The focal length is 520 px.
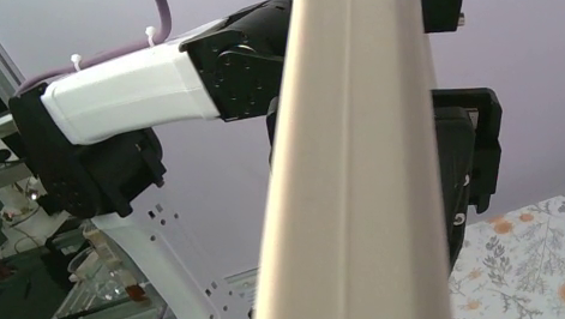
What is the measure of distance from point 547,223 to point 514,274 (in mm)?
111

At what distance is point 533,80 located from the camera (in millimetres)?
741

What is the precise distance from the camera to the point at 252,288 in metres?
0.91

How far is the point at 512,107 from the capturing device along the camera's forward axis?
0.76 meters

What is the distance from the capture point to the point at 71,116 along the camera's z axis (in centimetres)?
44.2

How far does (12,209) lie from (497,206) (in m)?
1.22

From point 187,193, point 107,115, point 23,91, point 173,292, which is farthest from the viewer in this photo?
point 187,193

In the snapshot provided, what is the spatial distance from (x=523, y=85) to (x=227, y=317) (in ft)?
1.78

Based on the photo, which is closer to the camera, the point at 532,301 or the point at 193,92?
the point at 193,92

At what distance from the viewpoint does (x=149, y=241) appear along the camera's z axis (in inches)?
20.30

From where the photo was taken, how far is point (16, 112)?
45.8 cm

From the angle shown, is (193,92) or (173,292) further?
(173,292)

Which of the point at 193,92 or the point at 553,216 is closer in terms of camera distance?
the point at 193,92

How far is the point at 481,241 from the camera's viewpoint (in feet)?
2.46

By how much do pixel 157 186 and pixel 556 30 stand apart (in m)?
0.59

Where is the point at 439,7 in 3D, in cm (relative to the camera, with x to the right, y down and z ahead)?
(5.6, -5.4, 17.8)

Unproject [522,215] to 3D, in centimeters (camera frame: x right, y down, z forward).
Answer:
(37.4, 8.7, 75.5)

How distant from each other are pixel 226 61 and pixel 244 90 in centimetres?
2.0

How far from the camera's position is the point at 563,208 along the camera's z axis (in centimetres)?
72.7

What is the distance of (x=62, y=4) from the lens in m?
0.78

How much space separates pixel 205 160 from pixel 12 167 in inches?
15.76

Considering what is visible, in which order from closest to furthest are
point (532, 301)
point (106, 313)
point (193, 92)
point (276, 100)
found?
point (276, 100), point (193, 92), point (532, 301), point (106, 313)

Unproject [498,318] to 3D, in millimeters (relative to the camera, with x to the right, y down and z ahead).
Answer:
(273, 202, 614)
